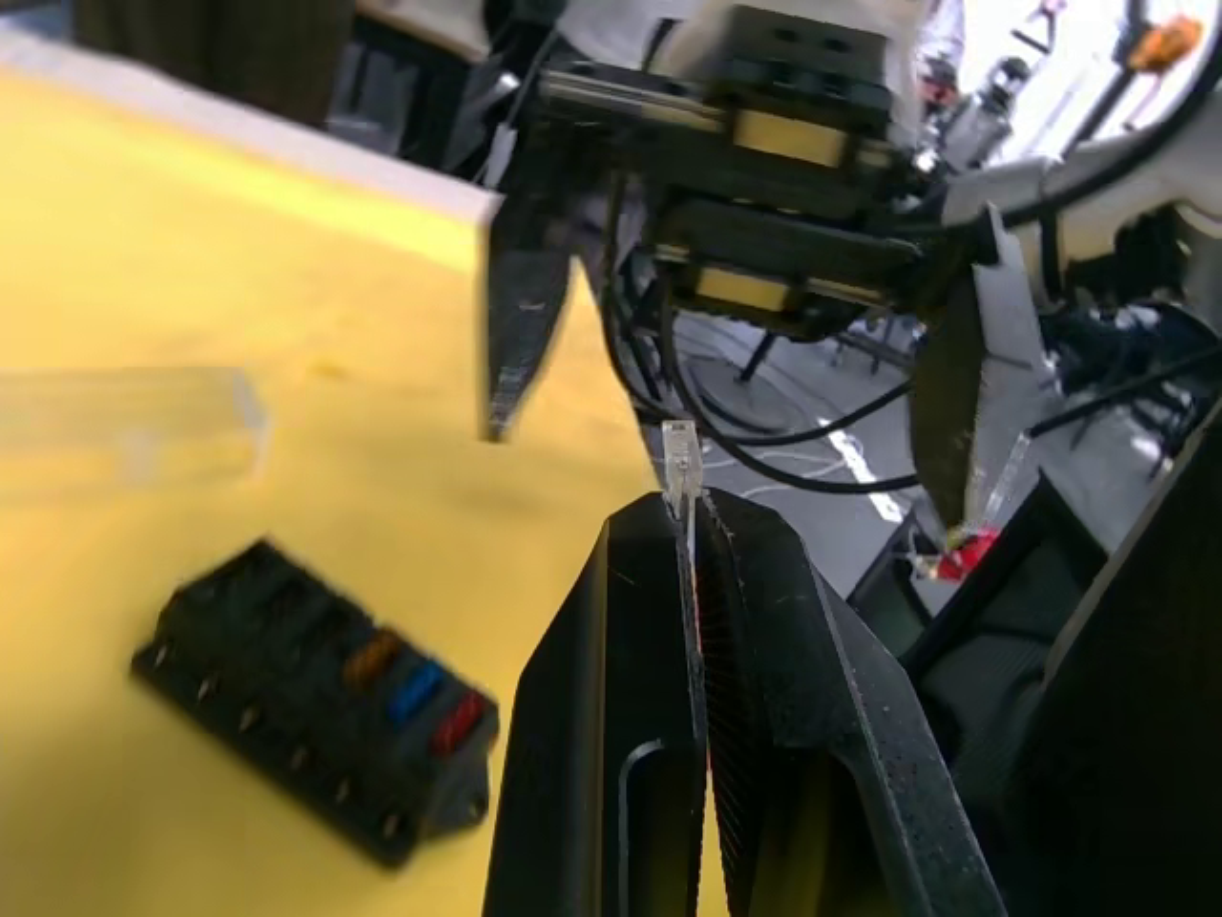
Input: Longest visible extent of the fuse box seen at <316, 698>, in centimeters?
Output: 9.9 cm
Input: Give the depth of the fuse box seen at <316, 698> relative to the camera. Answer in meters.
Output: 0.184 m
